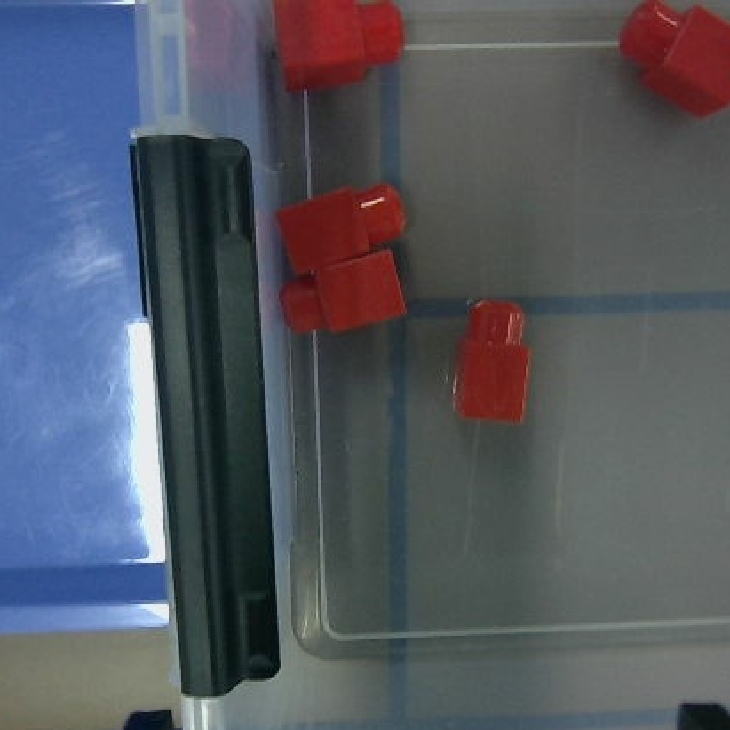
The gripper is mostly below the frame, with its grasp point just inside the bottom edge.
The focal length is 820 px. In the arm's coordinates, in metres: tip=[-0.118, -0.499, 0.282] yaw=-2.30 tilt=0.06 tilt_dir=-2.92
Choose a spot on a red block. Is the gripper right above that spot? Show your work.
Red block: pixel (491, 377)
Going straight down, the gripper lands at: (359, 460)
Error right in the picture: about 0.062 m
Error up in the picture: about 0.046 m
Picture right, in the arm's axes = (cos(yaw), sin(yaw)) = (cos(-2.30), sin(-2.30)) = (-0.666, -0.746)
Picture up, in the arm's axes = (-sin(yaw), cos(yaw)) = (0.746, -0.666)
Move = error right * picture right + error up * picture up = 0.062 * (-0.666, -0.746) + 0.046 * (0.746, -0.666) = (-0.007, -0.077) m
New position = tip + move = (-0.118, -0.499) + (-0.007, -0.077) = (-0.125, -0.576) m
Length of the move = sqrt((-0.007)^2 + (-0.077)^2) = 0.077 m
Lined up (within 0.02 m)? 0.077 >= 0.02, so no
